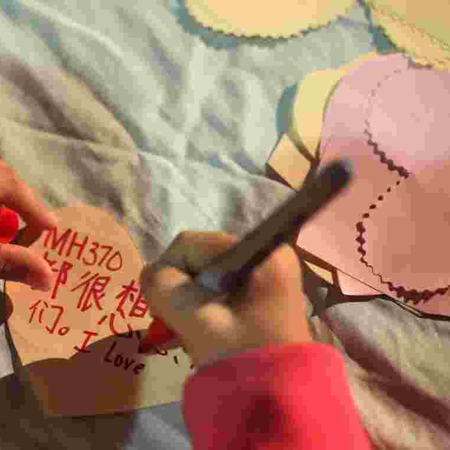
### I want to know how far the heart-shaped paper note at (367, 169) is from the camera. (Unit: millimeters) A rough figure will do. Leave out the unit.
438

### Need depth of the yellow paper cutout at (89, 316) from the camera. (Unit: millimeters) A rough figure will do. Leave out the unit.
410

### How much distance lies between the heart-shaped paper note at (367, 169) and the yellow paper cutout at (89, 316), point to point (millimeters)? A rough figure will do. Leave out the unit.
151

